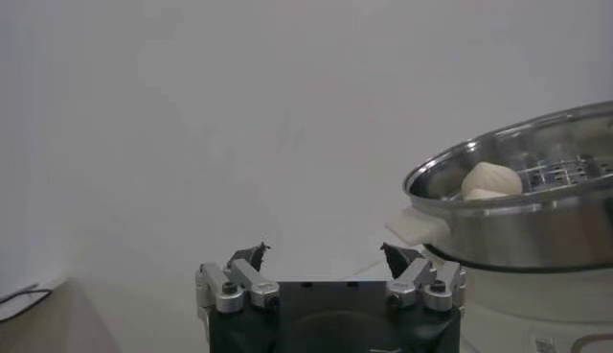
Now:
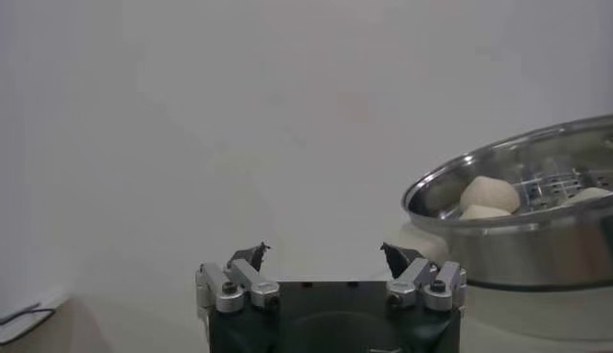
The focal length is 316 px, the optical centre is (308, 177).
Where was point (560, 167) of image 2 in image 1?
[565, 154]
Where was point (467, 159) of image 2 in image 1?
[471, 145]
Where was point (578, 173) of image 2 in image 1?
[582, 160]
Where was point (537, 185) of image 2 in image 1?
[540, 172]
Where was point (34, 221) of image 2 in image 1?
[33, 201]
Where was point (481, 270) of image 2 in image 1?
[481, 253]
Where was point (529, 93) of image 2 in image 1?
[534, 83]
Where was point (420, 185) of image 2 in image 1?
[421, 170]
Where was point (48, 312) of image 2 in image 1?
[45, 292]
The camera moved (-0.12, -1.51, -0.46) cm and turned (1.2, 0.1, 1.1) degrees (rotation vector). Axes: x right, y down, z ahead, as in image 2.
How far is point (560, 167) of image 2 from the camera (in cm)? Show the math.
Match in image 1: (565, 154)
Lens distortion: small
With the camera's turn undone = (565, 154) rotated by (-1.2, -0.1, -1.1) degrees = (563, 156)
Disparity in y = 156 - 167 = -11 px
Pixels from centre = 156 - 177 = -21 px
Depth = (focal length * move down - pixels from centre * move ahead) / disparity = (316 * (-1.51) - (-21) * (-0.46)) / (-11) = (-477.16 - 9.66) / (-11) = -486.82 / (-11) = 44.3 cm
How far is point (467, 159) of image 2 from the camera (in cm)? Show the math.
Match in image 1: (471, 145)
Lens distortion: small
With the camera's turn undone = (471, 145) rotated by (-1.2, -0.1, -1.1) degrees = (469, 149)
Disparity in y = 149 - 159 = -10 px
Pixels from centre = 149 - 177 = -28 px
Depth = (focal length * move down - pixels from centre * move ahead) / disparity = (316 * (-1.51) - (-28) * (-0.46)) / (-10) = (-477.16 - 12.88) / (-10) = -490.04 / (-10) = 49.0 cm
